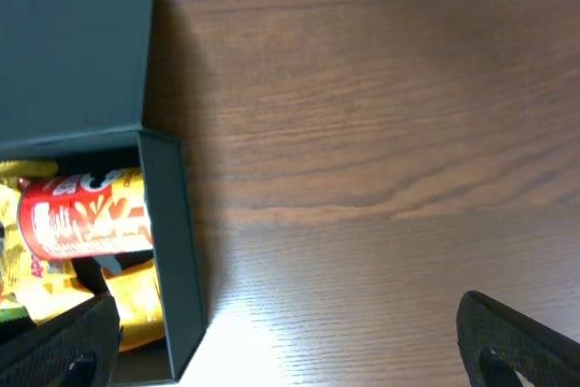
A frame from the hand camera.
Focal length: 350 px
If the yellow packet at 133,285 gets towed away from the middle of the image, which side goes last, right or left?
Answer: Right.
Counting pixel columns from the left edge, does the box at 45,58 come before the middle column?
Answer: Yes.
